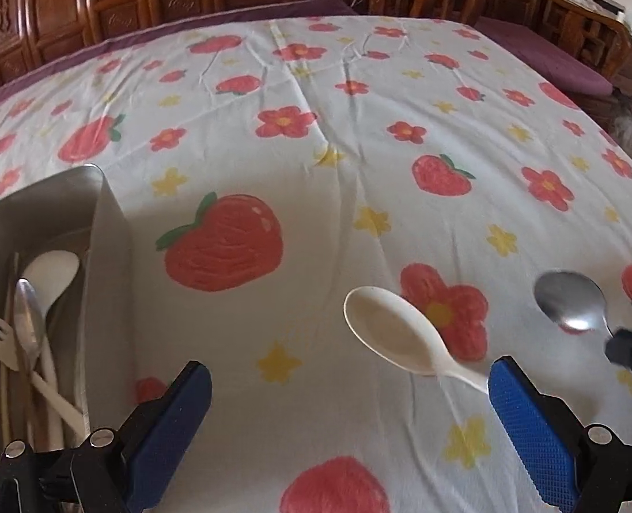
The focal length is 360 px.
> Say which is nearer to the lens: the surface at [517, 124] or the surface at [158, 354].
The surface at [158, 354]
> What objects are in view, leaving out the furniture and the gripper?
Metal tray, spoons, fork, patterned tablecloth
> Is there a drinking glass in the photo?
No, there isn't one.
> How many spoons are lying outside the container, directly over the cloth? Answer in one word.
Two
